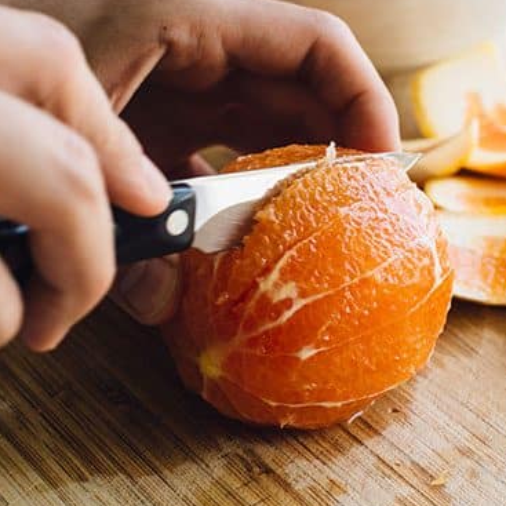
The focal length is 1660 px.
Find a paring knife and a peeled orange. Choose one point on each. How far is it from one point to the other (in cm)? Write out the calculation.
Paring knife: at (182, 218), depth ~ 39.1 cm
Peeled orange: at (315, 295), depth ~ 40.8 cm
Offset in the image plane ~ 3.8 cm
Depth offset = 40.8 - 39.1 = 1.7 cm
Total distance = sqrt(offset in the image plane**2 + depth offset**2) = sqrt(3.8**2 + 1.7**2) = 4.2 cm
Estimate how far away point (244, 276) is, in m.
0.41
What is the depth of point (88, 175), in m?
0.34
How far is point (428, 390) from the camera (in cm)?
44.1
